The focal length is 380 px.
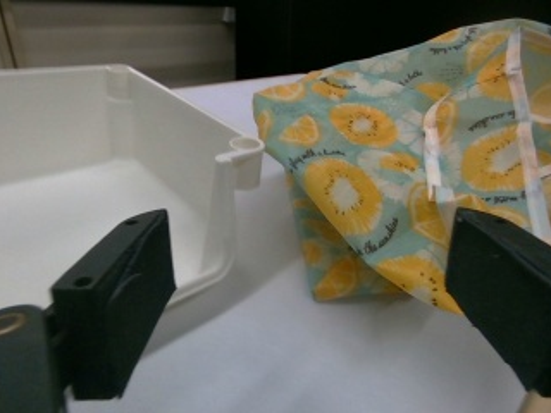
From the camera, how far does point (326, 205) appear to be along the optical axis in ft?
0.58

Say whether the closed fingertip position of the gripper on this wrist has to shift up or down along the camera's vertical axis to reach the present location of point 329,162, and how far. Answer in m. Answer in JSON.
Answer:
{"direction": "up", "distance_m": 0.030}

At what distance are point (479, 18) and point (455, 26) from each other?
0.07 m

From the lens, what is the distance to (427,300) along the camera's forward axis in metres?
0.15

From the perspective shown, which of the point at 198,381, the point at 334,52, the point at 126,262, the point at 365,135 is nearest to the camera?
the point at 126,262

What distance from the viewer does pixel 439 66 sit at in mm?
281

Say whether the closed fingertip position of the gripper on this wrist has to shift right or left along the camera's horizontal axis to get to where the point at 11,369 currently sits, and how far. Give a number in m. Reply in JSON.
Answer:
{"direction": "left", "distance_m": 0.045}

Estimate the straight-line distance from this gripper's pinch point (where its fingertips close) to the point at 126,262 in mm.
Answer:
57

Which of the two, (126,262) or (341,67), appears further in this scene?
(341,67)

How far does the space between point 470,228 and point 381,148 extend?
13.8 centimetres

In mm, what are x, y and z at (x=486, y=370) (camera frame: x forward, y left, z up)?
(200, -114, -89)

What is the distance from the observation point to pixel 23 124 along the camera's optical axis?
11.13 inches

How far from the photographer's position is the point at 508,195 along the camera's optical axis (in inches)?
7.06

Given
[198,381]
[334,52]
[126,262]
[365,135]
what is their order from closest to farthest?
[126,262], [198,381], [365,135], [334,52]

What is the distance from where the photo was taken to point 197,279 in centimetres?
18.8

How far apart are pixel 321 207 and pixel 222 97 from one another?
392 mm

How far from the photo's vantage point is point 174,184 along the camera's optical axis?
289 mm

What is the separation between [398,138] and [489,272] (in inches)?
6.53

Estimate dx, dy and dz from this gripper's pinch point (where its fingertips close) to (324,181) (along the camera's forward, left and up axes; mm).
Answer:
(69, -15, 20)

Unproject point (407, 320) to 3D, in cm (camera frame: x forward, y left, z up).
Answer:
(22.1, -7.8, -6.8)

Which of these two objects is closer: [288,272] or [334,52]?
[288,272]

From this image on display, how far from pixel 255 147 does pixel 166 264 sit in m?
0.13

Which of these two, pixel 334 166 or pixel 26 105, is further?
pixel 26 105

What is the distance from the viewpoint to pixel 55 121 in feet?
0.97

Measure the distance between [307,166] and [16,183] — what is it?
24.1 centimetres

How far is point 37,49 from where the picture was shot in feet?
4.38

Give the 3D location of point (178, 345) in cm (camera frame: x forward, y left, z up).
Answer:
(19.0, 5.0, -7.1)
